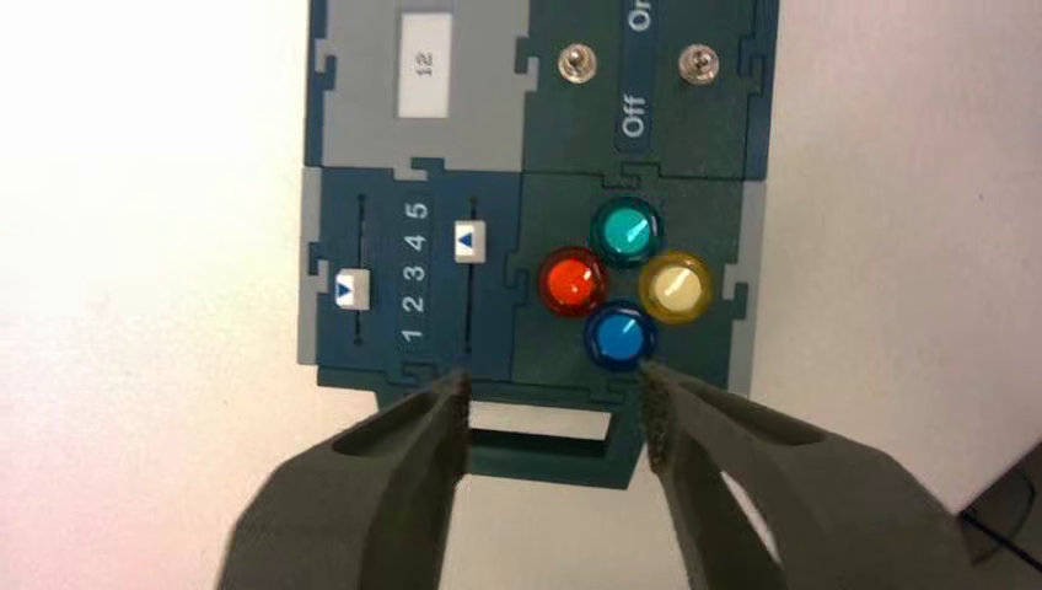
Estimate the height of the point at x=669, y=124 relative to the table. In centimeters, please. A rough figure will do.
It's 9 cm up.
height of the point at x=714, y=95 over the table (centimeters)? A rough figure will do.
Its height is 9 cm.
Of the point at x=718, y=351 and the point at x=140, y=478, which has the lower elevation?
The point at x=140, y=478 is lower.
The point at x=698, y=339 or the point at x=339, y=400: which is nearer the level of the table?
The point at x=339, y=400 is lower.
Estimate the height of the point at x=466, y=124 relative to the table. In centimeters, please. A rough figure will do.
Its height is 9 cm.
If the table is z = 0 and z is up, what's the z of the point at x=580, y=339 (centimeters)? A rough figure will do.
Its height is 9 cm.
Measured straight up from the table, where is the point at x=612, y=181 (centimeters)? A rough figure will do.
Its height is 9 cm.
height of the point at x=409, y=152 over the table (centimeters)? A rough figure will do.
It's 9 cm up.
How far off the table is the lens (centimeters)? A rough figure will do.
It's 34 cm up.
